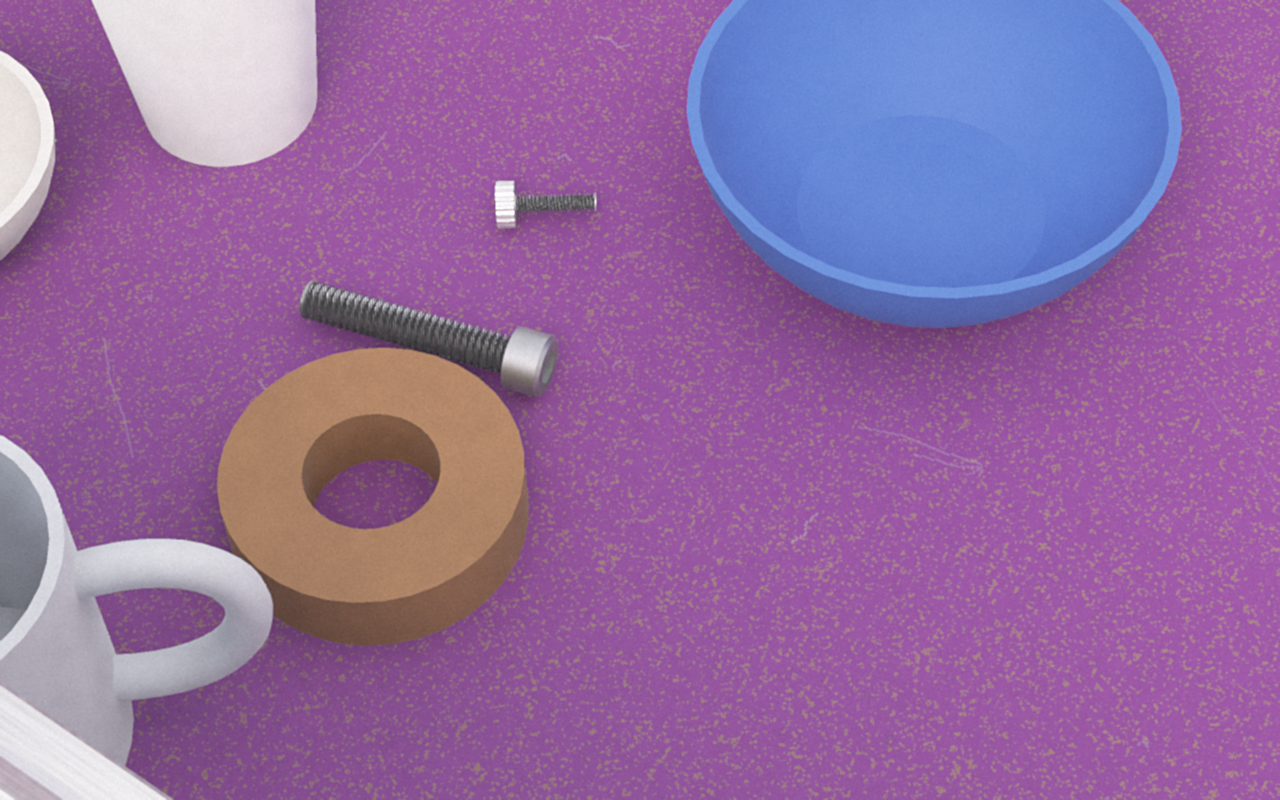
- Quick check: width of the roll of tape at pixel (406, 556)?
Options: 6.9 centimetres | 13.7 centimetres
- 6.9 centimetres
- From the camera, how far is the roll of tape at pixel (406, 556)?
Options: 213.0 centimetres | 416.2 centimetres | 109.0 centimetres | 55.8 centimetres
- 55.8 centimetres
